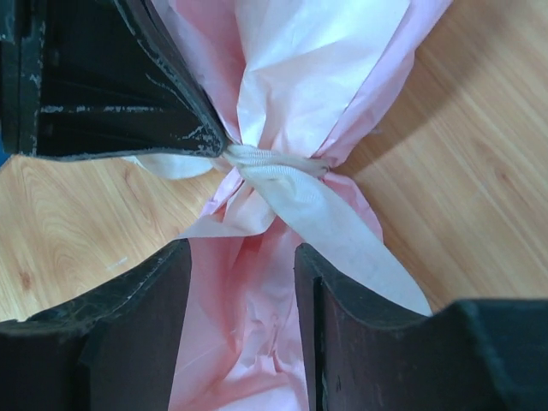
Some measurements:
distance camera to pixel (303, 303):
112 mm
distance camera to pixel (410, 152):
193 mm
distance camera to pixel (431, 107):
189 mm
